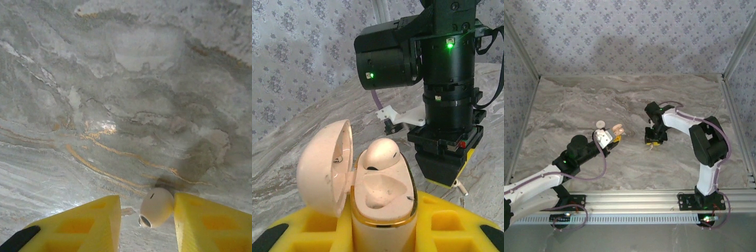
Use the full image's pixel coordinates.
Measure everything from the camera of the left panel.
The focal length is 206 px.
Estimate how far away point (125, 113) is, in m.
0.086
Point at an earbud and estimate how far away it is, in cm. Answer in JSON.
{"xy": [155, 207], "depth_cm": 9.1}
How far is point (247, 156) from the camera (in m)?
0.084
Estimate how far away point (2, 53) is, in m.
0.084
